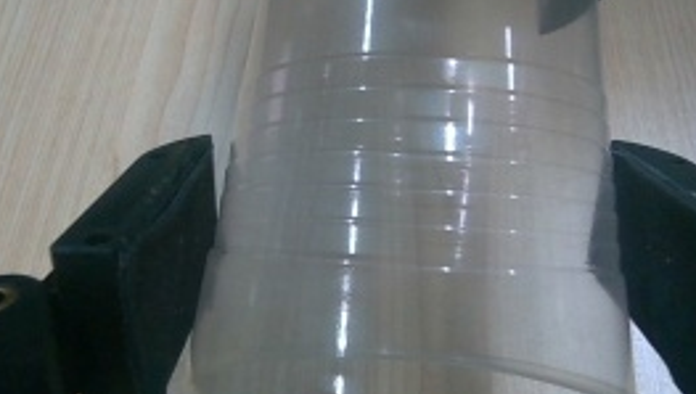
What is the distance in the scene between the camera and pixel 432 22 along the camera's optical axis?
0.252 ft

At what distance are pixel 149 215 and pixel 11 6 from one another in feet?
0.834

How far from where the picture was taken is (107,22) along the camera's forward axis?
0.253 meters

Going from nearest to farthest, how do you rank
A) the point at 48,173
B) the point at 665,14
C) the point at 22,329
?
the point at 22,329
the point at 665,14
the point at 48,173

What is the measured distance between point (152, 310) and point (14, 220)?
0.588ft

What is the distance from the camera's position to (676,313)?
0.076 meters

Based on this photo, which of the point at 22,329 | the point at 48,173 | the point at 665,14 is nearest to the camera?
the point at 22,329

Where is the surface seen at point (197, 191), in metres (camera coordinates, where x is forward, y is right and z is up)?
(0.084, -0.022, 0.001)

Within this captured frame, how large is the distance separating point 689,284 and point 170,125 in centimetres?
19.5

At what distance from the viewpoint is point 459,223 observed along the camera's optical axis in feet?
0.230

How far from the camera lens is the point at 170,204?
7.7 cm

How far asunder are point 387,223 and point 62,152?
0.199m

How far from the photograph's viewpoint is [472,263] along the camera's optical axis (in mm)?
69

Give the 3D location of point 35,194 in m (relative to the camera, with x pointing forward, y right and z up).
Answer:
(0.224, -0.122, 0.001)

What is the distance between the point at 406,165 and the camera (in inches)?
2.84

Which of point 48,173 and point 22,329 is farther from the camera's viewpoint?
point 48,173

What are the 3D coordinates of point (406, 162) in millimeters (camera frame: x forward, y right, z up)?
(72, 7, 4)

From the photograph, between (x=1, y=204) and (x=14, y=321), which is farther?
(x=1, y=204)

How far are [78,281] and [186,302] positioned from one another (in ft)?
0.065

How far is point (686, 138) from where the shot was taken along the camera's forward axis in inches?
7.39

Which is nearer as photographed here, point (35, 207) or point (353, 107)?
point (353, 107)

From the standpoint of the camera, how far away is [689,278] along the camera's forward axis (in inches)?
2.83
